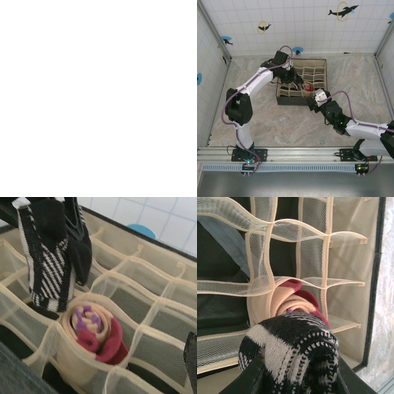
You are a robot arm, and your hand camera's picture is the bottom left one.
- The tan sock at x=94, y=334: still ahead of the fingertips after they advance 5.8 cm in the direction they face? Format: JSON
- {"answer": true}
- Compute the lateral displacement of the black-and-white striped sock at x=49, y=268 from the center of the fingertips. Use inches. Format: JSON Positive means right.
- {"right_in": -1.2}
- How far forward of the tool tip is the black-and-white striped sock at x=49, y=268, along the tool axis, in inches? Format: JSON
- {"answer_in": 3.9}
